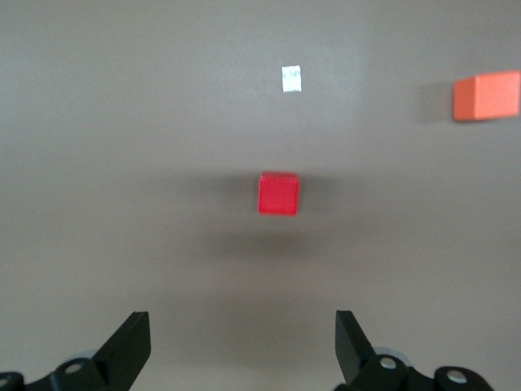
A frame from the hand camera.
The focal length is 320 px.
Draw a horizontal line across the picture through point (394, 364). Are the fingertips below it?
no
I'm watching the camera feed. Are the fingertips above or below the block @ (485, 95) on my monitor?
below
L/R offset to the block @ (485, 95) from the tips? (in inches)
right by 10.4 in
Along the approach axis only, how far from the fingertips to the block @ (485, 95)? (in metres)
0.209 m
